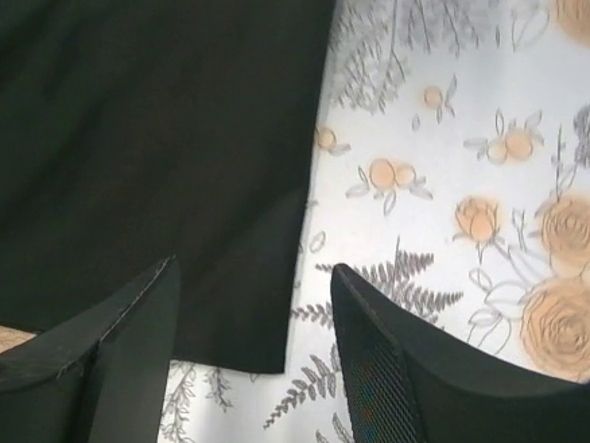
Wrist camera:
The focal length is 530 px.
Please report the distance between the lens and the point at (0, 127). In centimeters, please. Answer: ~23 cm
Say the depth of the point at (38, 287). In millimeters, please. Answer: ~221 mm
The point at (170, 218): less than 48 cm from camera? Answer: yes
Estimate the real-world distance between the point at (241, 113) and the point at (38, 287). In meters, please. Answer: ~0.12 m
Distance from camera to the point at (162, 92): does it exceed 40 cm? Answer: no
